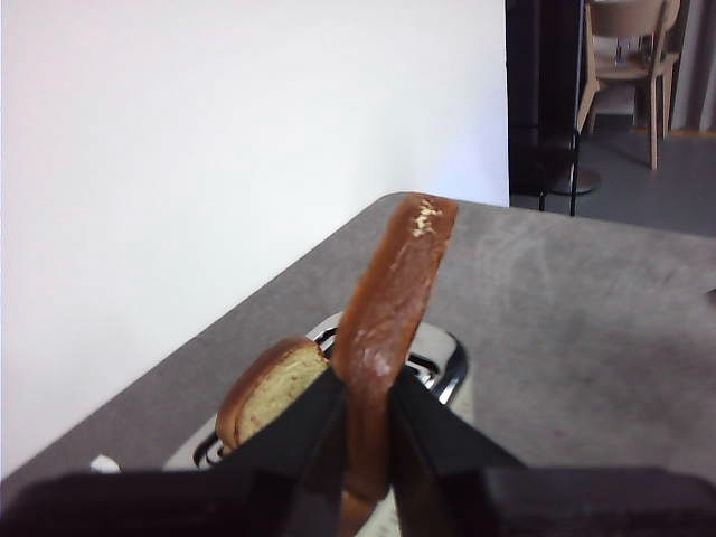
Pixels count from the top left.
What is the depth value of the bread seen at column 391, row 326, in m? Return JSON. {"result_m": 0.110}
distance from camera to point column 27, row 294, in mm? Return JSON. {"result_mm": 595}
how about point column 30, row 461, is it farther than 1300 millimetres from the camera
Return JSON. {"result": false}
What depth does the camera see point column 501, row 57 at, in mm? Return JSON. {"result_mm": 1459}
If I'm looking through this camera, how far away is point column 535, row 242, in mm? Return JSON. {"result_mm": 870}
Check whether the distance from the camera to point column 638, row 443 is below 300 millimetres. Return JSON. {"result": false}
